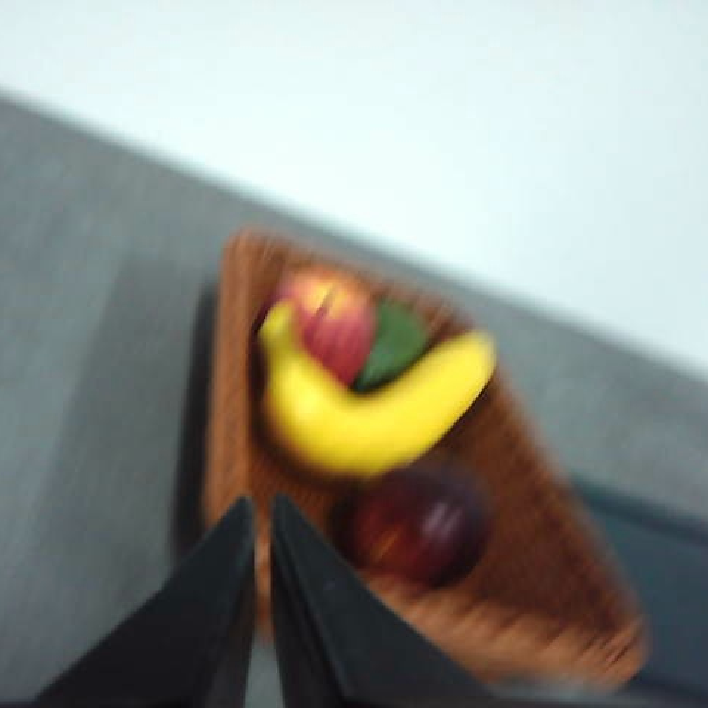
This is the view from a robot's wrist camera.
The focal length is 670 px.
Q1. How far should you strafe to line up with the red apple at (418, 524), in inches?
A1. 2.6 inches to the right.

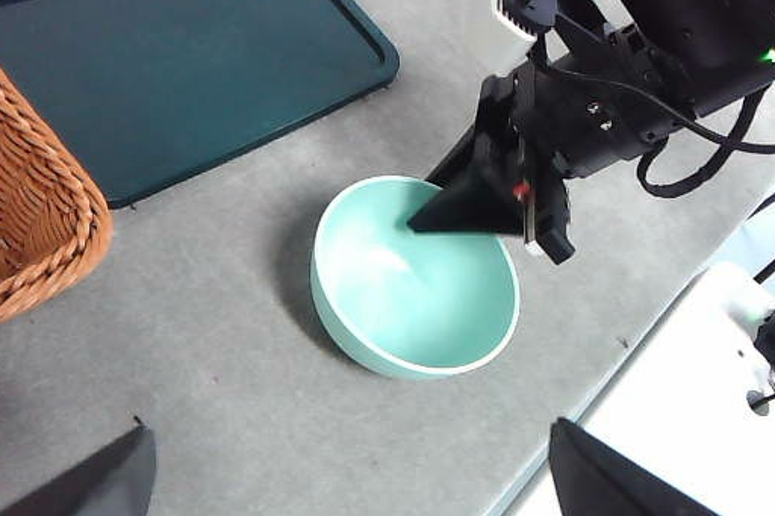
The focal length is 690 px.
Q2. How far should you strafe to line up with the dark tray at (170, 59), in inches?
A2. 4.7 inches to the left.

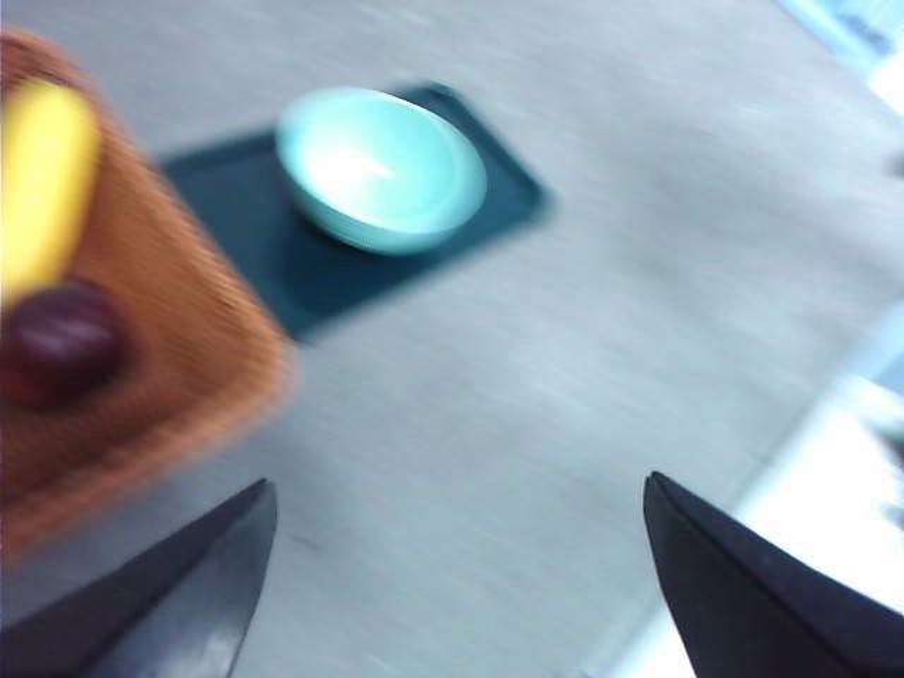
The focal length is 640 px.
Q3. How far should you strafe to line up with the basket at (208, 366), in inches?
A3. 5.4 inches to the left.

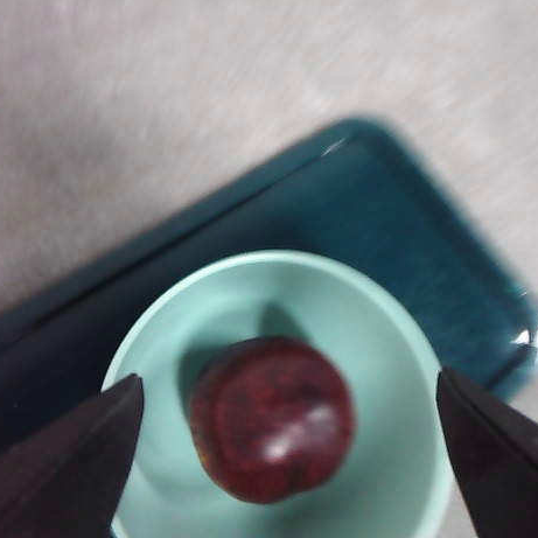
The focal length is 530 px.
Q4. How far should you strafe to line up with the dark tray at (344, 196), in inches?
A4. 1.0 inches to the right.

